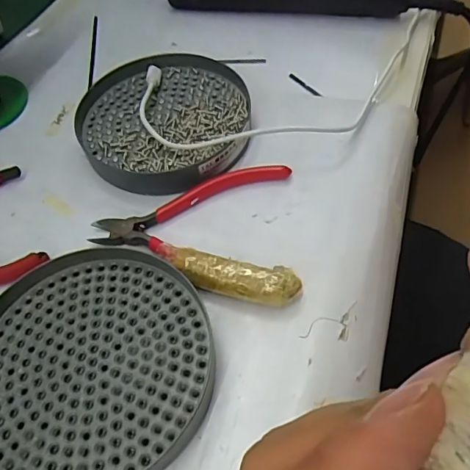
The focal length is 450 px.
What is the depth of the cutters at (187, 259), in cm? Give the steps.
Endpoints: (91, 224), (301, 289)
Physical size ≈ 12.1 cm
Size in pixels = √((301 - 91)² + (289 - 224)²) = 220 px
Distance = focal length · physical size / size in pixels = 450 · 12.1 / 220 = 24.8 cm
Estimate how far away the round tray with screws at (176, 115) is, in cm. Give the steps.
Endpoints: (73, 124), (251, 124)
Physical size ≈ 12.0 cm
Size in pixels = 251 - 73 = 178 px
Distance = focal length · physical size / size in pixels = 450 · 12.0 / 178 = 30.3 cm
